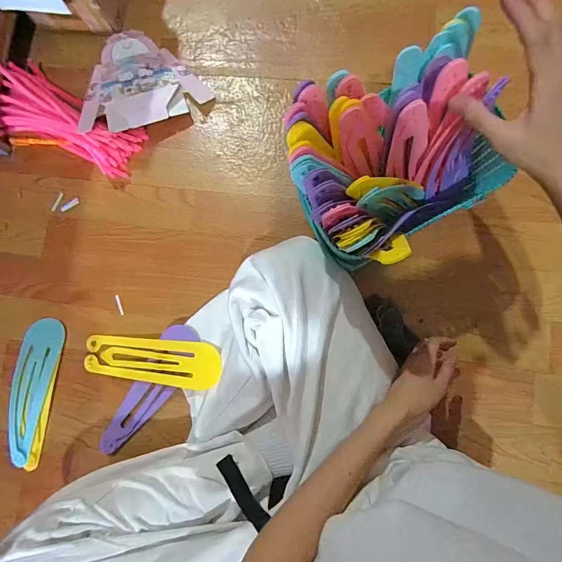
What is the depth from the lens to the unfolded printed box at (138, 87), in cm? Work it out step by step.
Edges: (84, 97), (214, 97)
Actual size across the line of sight ~ 25.0 cm
Size in pixels = 214 - 84 = 130 px
Focal length ~ 350 px
Depth = focal length * actual size / size in pixels = 350 * 25.0 / 130 = 67.3 cm
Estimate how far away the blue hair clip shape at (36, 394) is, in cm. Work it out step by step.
Edges: (48, 317), (16, 468)
Actual size across the line of sight ~ 28.1 cm
Size in pixels = sqrt((48 - 16)**2 + (468 - 317)**2) = 154 px
Depth = focal length * actual size / size in pixels = 350 * 28.1 / 154 = 63.9 cm
